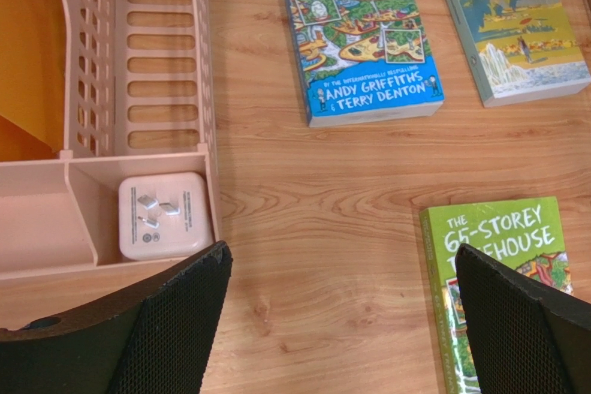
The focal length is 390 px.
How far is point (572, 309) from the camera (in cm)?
8.5
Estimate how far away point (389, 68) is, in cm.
37.3
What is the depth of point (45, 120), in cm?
26.0
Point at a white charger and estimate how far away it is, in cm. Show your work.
Pixel: (162, 216)
Endpoints: (118, 220), (207, 211)
Size in pixels = sqrt((207 - 118)^2 + (220 - 211)^2) = 89 px
Physical size ≈ 5.8 cm
Distance from the camera = focal length * physical size / size in pixels = 390 * 5.8 / 89 = 25.4 cm
